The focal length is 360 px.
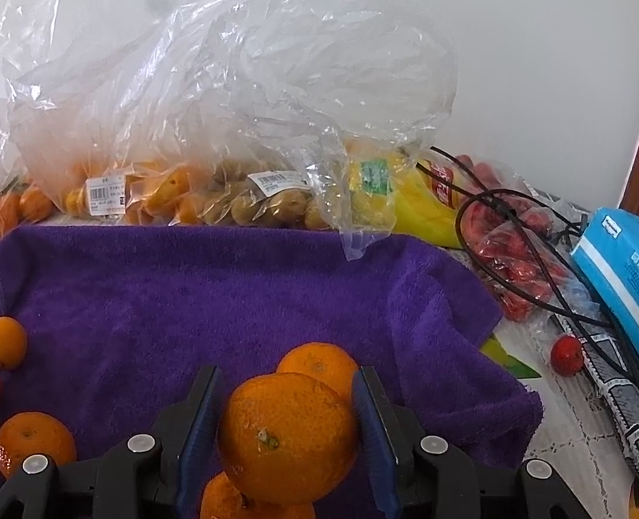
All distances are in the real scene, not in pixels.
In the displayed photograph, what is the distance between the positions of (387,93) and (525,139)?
27.8 centimetres

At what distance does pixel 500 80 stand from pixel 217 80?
12.16 inches

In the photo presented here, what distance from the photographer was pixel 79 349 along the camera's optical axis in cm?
18.5

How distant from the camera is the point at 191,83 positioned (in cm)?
21.6

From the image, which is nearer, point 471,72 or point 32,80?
point 32,80

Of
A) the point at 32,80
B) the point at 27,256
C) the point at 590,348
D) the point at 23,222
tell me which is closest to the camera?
the point at 32,80

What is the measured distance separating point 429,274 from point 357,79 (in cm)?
12.5

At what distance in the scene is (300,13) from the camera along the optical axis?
164 millimetres

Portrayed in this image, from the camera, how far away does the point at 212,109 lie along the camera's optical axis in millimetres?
234

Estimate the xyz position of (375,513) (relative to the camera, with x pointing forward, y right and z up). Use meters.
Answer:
(0.131, 0.027, -0.110)

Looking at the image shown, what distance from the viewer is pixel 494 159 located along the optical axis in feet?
1.29

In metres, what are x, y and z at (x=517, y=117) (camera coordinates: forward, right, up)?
(0.361, 0.235, 0.168)

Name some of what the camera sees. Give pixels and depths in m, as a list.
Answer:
- mandarin [287,439]: 0.086 m

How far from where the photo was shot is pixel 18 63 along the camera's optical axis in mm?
138

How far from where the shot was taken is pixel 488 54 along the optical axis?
1.054 ft

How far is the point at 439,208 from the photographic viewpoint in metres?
0.30

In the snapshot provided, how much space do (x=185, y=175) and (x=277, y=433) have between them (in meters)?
0.26

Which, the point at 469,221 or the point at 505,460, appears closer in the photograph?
the point at 505,460
